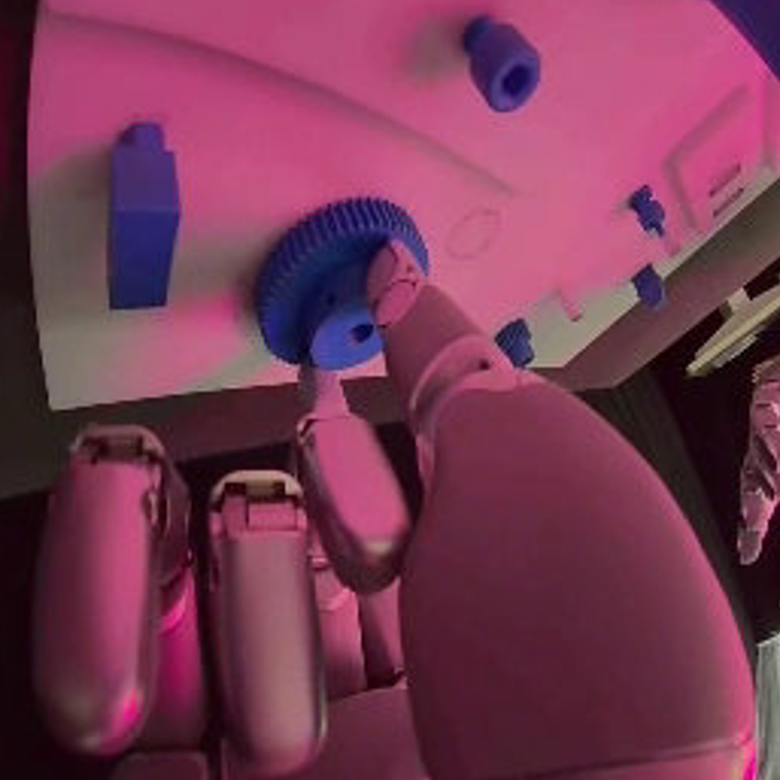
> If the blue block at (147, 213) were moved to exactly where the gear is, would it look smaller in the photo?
yes
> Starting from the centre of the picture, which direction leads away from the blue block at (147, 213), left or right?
right
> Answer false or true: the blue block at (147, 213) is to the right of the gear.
false
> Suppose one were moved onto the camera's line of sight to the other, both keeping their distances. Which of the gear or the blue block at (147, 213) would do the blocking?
the blue block
